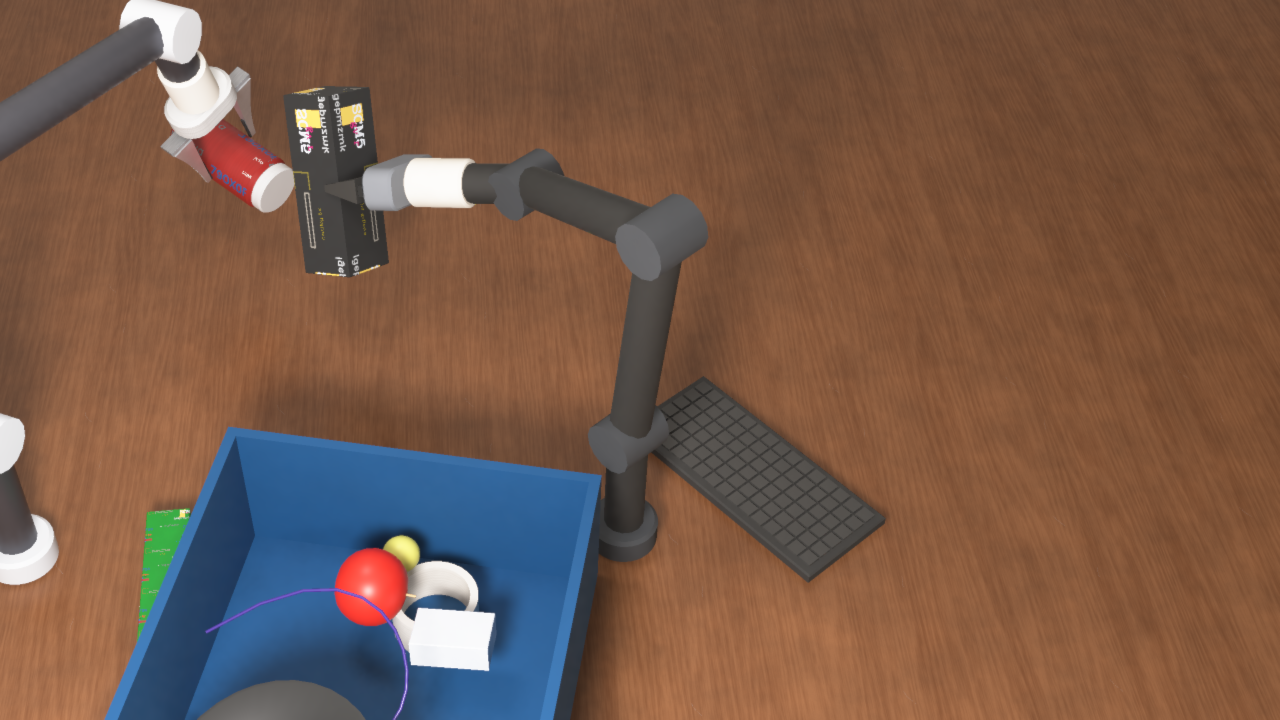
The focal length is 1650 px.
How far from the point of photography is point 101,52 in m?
1.678

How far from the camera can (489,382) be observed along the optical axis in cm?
204.5

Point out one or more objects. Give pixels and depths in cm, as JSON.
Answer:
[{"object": "block", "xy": [453, 639], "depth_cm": 166.6}, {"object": "keyboard", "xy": [762, 480], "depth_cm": 192.9}]

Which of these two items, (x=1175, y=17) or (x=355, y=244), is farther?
(x=1175, y=17)

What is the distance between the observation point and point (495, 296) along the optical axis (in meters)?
2.155

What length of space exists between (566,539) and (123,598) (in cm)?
48.6

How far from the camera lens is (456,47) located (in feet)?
8.354

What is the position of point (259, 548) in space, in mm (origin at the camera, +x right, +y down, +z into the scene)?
(-426, 211, 1845)

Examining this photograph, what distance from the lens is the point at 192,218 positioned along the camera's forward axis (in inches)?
88.12

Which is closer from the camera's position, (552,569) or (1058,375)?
(552,569)

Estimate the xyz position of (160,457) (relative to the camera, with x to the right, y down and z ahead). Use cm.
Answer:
(-56.3, 11.4, 193.6)

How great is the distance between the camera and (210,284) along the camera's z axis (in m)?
2.148

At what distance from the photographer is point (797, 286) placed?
2.194 meters

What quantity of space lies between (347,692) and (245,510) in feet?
0.785

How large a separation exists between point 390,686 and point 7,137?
66.7 centimetres

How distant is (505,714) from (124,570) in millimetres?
464

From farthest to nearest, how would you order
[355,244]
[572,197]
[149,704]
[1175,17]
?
1. [1175,17]
2. [355,244]
3. [572,197]
4. [149,704]

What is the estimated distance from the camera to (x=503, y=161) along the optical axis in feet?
7.723
